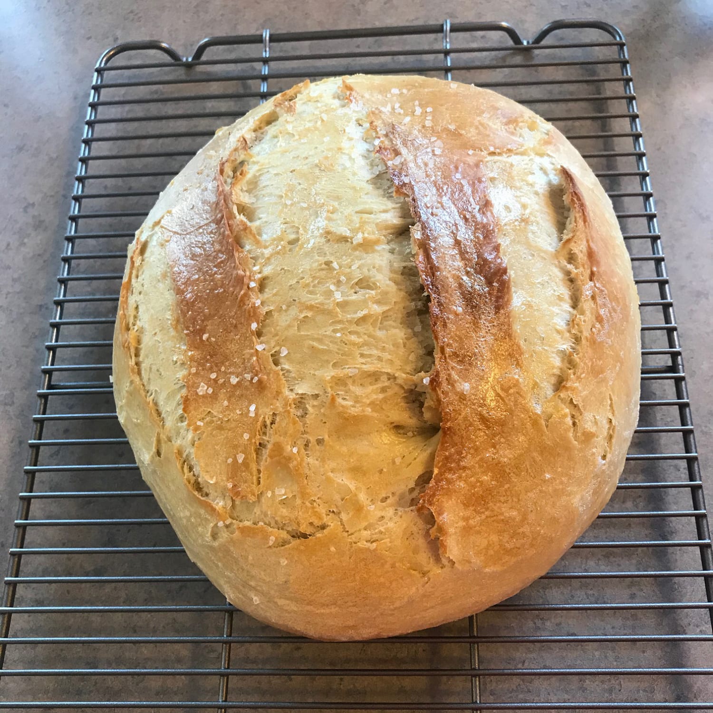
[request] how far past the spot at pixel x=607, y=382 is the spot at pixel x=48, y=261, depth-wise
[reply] 12.5 centimetres.
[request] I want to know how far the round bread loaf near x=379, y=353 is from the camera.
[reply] 28.7 centimetres.
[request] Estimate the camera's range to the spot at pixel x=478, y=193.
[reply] 30.5 centimetres.
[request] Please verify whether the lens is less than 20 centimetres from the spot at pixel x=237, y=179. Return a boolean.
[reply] False
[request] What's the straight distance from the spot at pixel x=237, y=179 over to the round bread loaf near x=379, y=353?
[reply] 9.5 centimetres.
